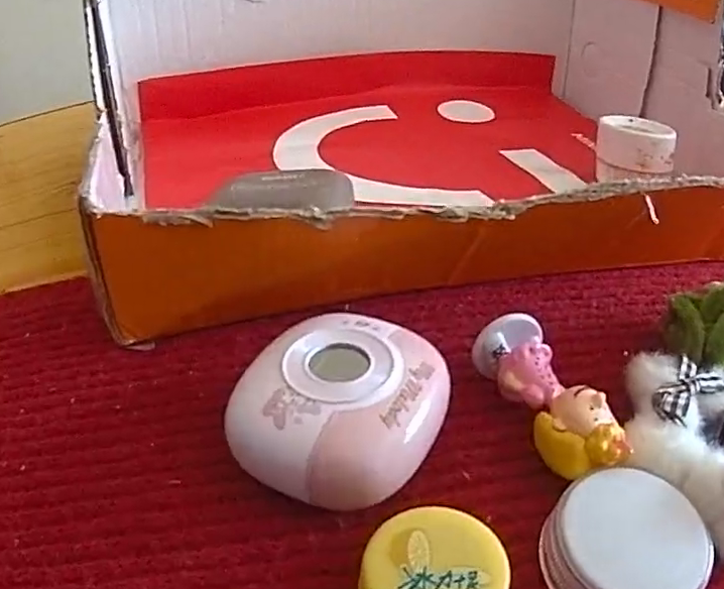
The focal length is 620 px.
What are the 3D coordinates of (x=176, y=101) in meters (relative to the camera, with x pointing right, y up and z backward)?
(-0.101, 0.116, -0.333)

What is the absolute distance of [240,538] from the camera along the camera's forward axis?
0.419 ft

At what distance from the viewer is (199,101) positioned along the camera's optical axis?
0.337 m

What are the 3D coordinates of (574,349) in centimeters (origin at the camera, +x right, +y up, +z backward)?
(6.5, -1.5, -18.4)

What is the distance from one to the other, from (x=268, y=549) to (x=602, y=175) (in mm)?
227

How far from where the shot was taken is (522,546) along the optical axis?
0.418 ft

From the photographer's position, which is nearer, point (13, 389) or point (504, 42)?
point (13, 389)

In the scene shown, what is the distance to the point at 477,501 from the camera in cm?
13.7

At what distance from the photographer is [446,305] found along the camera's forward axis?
200 mm

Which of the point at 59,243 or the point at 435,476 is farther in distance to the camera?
the point at 59,243

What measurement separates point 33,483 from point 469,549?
10.9 cm

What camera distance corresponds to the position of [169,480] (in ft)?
0.458

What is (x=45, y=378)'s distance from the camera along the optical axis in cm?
17.0

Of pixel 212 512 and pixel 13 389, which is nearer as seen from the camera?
pixel 212 512

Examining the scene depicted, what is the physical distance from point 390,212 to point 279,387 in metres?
0.055

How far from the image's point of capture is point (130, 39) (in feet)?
1.011

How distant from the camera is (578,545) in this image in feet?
0.381

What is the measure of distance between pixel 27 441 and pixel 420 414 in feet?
0.351

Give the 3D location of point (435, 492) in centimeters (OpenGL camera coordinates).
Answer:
(1.7, -4.6, -13.9)

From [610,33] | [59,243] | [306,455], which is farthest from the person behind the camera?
[610,33]

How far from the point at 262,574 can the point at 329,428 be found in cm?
3.5

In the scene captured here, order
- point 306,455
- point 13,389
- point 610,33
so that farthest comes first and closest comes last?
1. point 610,33
2. point 13,389
3. point 306,455

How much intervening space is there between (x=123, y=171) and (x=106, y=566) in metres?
0.193
